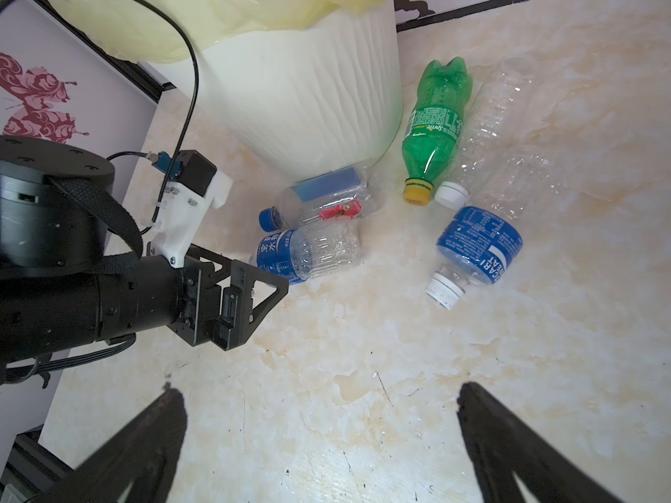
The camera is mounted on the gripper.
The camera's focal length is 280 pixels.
Operator: If the gripper swept sideways toward the blue-labelled bottle seen at x=479, y=245, which of its sides, right or left, would the gripper reach first, as seen from the camera?
Robot: left
Operator: If you cropped rows off the top of the photo one at a time, which of the green bottle seen at x=446, y=82 or the blue-labelled bottle seen at x=479, y=245 would disappear first?
Robot: the green bottle
Operator: Suppose the blue-labelled bottle seen at x=479, y=245 was the goal and the gripper had been traveling to the right as the camera sees it. Has it overshot or stopped short?
Robot: stopped short
Operator: After spinning the image half a turn, is the green bottle seen at x=446, y=82 on the right-hand side?
Robot: no
